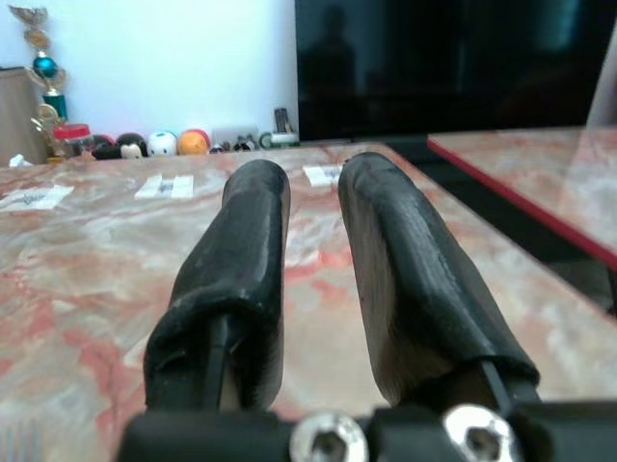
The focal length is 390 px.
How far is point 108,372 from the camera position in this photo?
299 mm

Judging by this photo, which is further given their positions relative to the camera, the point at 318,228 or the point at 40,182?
the point at 40,182

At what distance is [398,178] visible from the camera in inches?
3.38

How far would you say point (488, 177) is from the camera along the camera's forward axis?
66.2 cm

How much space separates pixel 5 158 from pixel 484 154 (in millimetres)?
1210

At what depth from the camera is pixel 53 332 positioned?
341mm

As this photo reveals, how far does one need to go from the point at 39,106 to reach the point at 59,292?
1115mm

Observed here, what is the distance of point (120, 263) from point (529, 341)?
1.383 feet

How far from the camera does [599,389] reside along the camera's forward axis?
0.914 ft

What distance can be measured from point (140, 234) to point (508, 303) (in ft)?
1.442

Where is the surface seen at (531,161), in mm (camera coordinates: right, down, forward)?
(425, -131, 741)

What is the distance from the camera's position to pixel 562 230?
496mm

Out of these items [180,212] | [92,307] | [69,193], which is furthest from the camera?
[69,193]

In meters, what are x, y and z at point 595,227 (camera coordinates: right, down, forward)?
(0.356, -0.003, 0.483)

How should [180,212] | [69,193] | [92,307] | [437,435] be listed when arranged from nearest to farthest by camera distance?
1. [437,435]
2. [92,307]
3. [180,212]
4. [69,193]

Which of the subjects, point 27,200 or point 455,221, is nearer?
point 455,221

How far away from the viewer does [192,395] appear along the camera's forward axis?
0.068m

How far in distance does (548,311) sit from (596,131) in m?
0.819

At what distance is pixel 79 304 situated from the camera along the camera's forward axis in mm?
376

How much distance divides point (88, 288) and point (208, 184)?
319mm

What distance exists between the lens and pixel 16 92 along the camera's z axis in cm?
113.3

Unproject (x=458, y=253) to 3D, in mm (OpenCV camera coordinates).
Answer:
(29, 5, 75)
